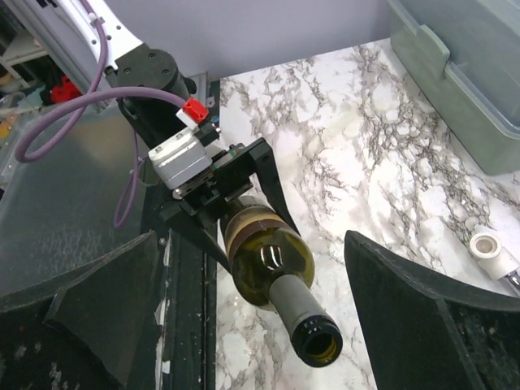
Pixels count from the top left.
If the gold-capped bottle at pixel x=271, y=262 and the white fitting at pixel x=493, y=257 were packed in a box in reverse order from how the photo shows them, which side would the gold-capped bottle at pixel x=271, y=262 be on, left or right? Right
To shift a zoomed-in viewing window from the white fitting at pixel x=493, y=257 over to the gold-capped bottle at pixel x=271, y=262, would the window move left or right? Left
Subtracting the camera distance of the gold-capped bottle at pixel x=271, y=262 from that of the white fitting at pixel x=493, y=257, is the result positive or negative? Positive
